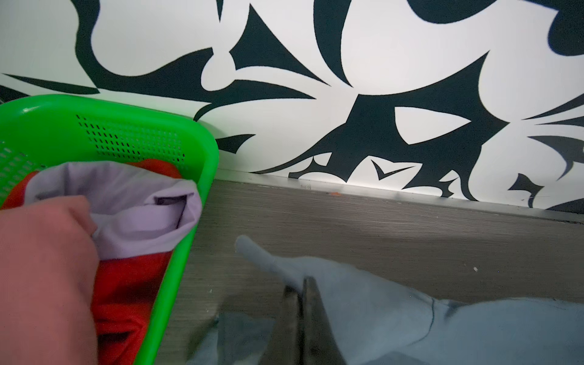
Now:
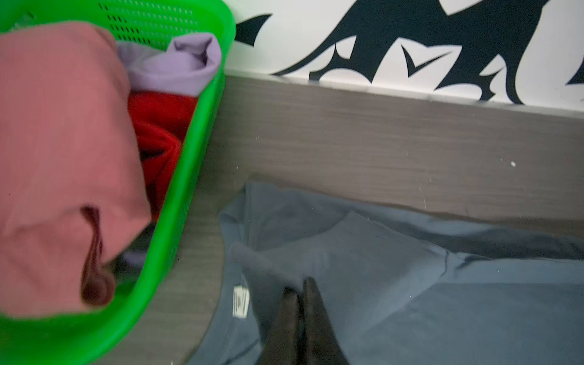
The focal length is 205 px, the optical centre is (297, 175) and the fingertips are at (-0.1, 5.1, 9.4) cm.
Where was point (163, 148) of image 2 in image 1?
[127, 331]
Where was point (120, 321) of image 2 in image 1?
out of view
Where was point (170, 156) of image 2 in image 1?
[135, 337]
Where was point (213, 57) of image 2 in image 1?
[192, 209]
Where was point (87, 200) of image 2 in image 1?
out of view
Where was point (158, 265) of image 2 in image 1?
out of view
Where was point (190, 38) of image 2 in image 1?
[170, 191]
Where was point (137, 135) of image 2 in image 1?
[97, 326]
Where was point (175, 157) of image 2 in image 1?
[141, 337]
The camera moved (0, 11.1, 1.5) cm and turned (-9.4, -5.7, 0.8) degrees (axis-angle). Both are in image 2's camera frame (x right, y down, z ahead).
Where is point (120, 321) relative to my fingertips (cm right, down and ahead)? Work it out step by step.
Same point in image 1: out of view, so can't triangulate
Estimated depth ≈ 14.2 cm
Right of the camera ≈ -12.3 cm
Down from the camera ≈ 9.5 cm
Offset = (right, down, depth) - fingertips = (-12.3, 9.5, 14.2) - (-0.1, 5.1, 9.4) = (-12.2, 4.4, 4.8) cm
Between the fingers? no
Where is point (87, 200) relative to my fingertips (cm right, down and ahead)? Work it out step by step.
Same point in image 1: out of view, so can't triangulate
Estimated depth ≈ 12.6 cm
Right of the camera ≈ -13.0 cm
Down from the camera ≈ 1.4 cm
Offset = (right, down, depth) - fingertips = (-13.0, 1.4, 12.6) - (-0.1, 5.1, 9.4) = (-12.9, -3.7, 3.2) cm
Between the fingers? no
